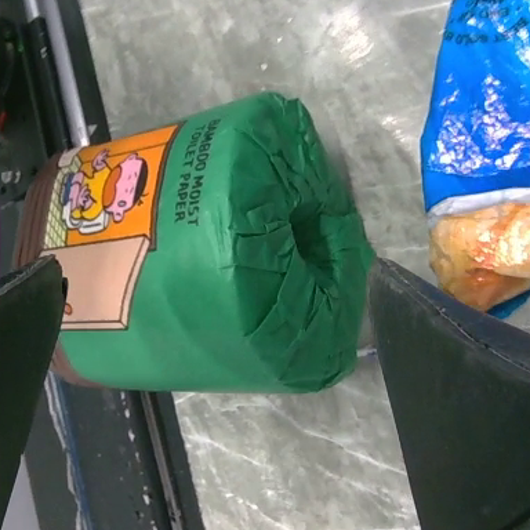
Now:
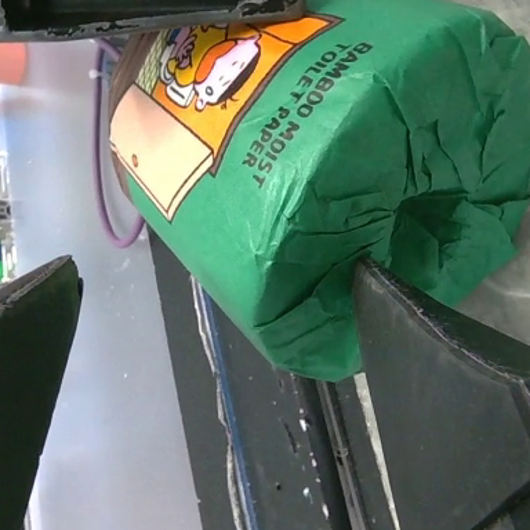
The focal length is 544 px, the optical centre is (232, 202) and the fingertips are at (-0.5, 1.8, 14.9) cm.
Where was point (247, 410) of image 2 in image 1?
[95, 481]
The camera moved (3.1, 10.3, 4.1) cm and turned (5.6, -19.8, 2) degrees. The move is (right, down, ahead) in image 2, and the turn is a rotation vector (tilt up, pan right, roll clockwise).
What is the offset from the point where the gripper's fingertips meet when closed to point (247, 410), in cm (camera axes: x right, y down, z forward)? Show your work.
Same point in image 1: (95, 481)
Lens distortion: small
With the camera's turn undone = (95, 481) rotated by (-5.6, 19.8, -2) degrees = (295, 546)
Shift in y = 546 - 410 = 136 px
Pixels from centre = 546 - 202 = 344 px
Depth = (focal length × move down - pixels from centre × move ahead) / shift = (544 × 10.3 - 344 × 4.1) / 136 = (5603.2 - 1410.4) / 136 = 4192.8 / 136 = 30.8 cm
Right of the camera = (x - centre x) × depth / focal length = (247 - 232) × 30.8 / 544 = 0.8 cm
Down from the camera = (y - centre y) × depth / focal length = (410 - 202) × 30.8 / 544 = 11.8 cm
From the fingertips = (right, down, depth) - fingertips = (0.8, 11.8, 30.8) - (-0.5, 1.8, 14.9) = (1.3, 10.0, 15.9) cm
Between the fingers? no
